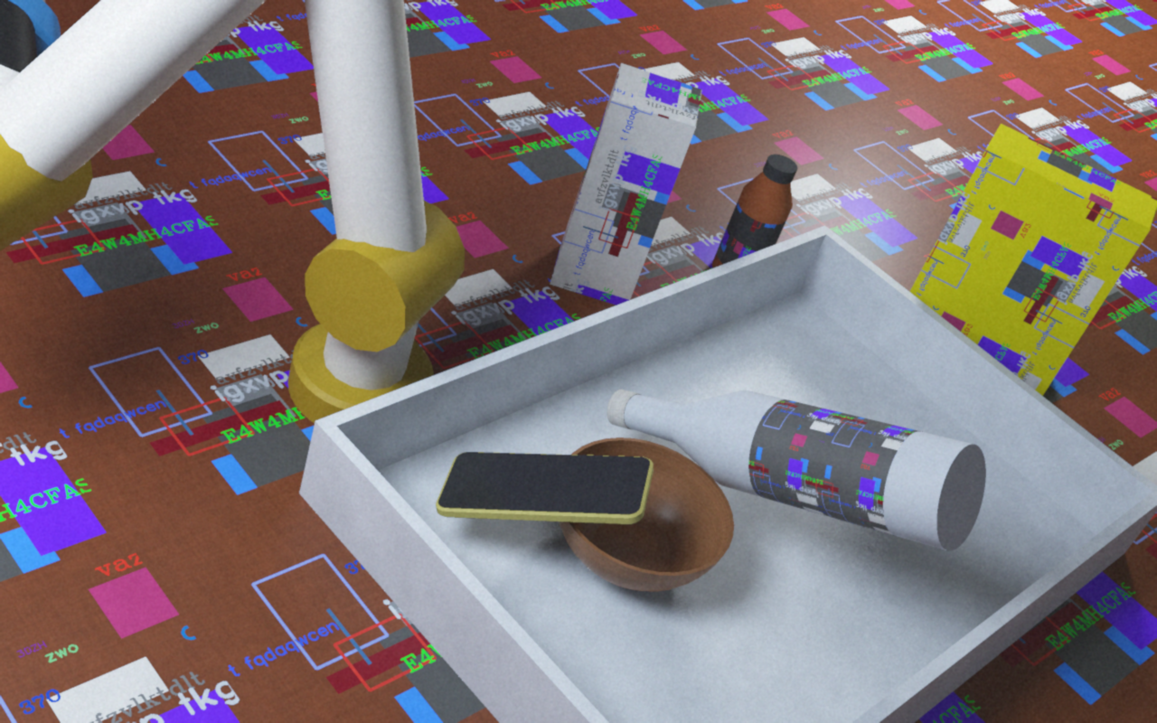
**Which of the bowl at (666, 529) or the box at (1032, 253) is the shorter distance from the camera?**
The bowl.

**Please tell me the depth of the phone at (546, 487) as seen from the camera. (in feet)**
About 3 ft.

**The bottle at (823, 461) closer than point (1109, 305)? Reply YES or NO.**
YES

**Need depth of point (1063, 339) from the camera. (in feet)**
That's 5 ft.

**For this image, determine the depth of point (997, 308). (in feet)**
5 ft.

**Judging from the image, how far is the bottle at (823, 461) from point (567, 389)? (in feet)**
1 ft or so.

